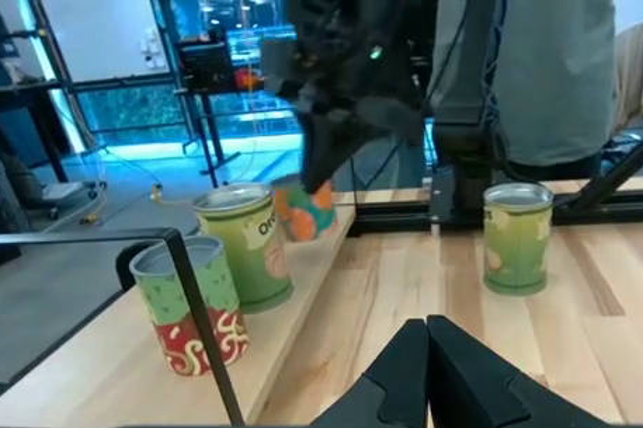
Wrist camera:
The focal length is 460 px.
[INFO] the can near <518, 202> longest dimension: 11.4 centimetres
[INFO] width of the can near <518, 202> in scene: 6.1 centimetres
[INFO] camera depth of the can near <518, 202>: 44.6 centimetres
